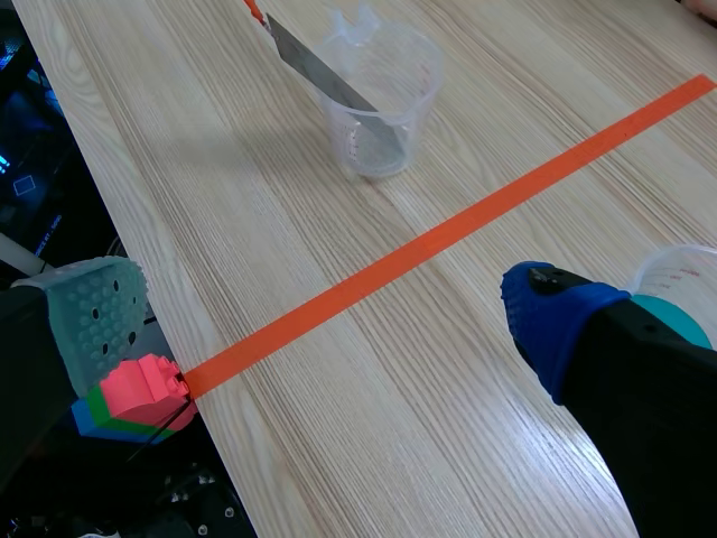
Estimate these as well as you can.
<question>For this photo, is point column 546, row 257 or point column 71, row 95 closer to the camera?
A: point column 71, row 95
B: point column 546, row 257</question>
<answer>B</answer>
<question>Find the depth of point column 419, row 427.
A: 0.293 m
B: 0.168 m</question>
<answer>A</answer>
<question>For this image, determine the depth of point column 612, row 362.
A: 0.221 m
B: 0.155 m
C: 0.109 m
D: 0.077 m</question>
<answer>D</answer>
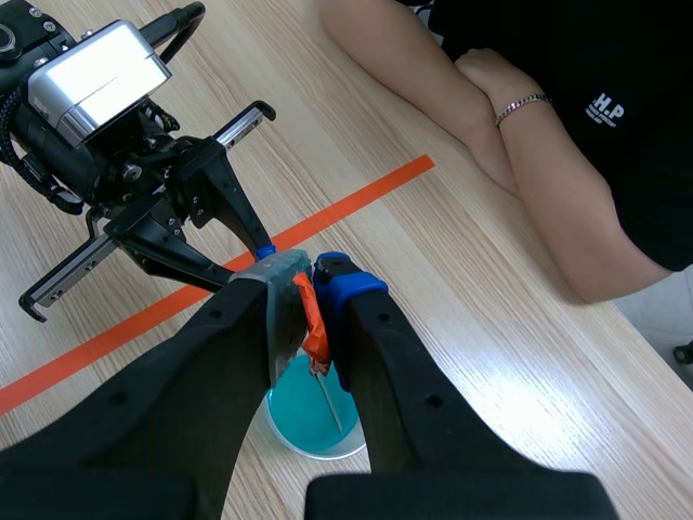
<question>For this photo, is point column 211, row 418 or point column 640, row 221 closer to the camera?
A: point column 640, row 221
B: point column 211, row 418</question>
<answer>B</answer>
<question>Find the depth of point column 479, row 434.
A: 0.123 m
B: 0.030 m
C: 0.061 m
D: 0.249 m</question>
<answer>C</answer>
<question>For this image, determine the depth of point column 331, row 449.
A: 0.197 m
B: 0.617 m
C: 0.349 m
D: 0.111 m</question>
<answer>C</answer>
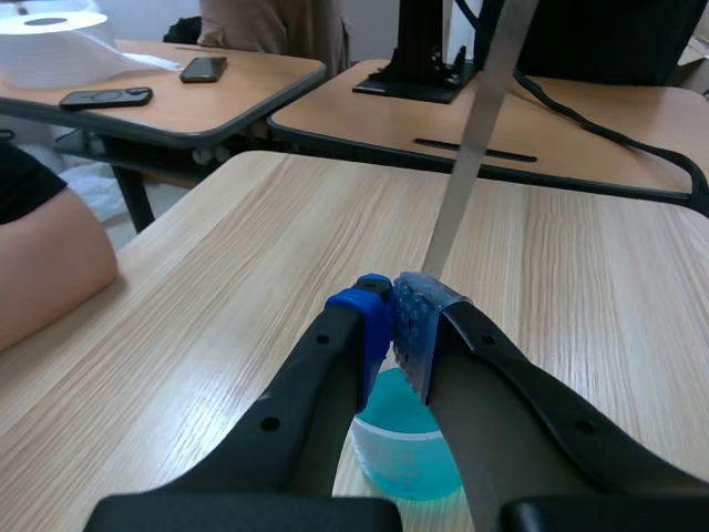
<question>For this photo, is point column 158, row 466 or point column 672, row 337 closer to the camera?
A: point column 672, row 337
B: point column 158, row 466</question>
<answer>B</answer>
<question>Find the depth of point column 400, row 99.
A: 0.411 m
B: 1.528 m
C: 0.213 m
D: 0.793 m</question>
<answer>D</answer>
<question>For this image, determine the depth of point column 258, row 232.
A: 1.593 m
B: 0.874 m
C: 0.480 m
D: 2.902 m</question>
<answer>C</answer>
